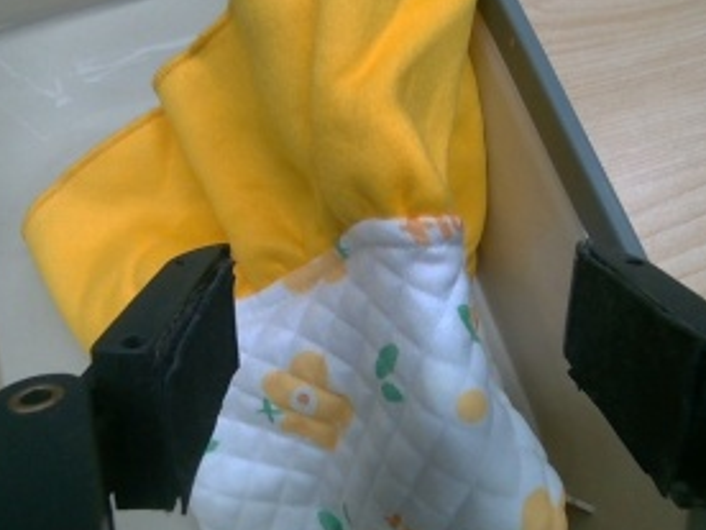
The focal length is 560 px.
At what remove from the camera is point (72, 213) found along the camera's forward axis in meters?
0.182

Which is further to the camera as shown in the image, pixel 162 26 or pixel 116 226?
pixel 162 26

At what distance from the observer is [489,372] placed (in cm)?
12.4

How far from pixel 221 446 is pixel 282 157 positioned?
90 millimetres

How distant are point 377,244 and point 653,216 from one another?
15.1cm

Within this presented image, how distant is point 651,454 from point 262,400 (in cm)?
10.9

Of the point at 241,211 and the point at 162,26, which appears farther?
the point at 162,26

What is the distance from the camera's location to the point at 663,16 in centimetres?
24.4

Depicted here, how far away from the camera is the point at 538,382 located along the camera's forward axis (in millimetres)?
180

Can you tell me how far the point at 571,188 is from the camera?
13.5 centimetres

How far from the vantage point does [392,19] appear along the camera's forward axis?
122 millimetres

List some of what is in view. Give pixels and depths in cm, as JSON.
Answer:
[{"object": "yellow cloth", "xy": [315, 111], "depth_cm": 11.8}]

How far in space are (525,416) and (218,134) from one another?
0.137 m

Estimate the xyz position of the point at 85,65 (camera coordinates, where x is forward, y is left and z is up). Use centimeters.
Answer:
(22.7, 11.2, 8.3)

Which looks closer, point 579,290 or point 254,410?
point 579,290

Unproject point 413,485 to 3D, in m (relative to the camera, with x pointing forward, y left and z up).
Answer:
(0.128, -0.014, -0.050)

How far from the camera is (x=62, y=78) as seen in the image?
22.5 centimetres

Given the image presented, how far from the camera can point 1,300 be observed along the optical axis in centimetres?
20.2
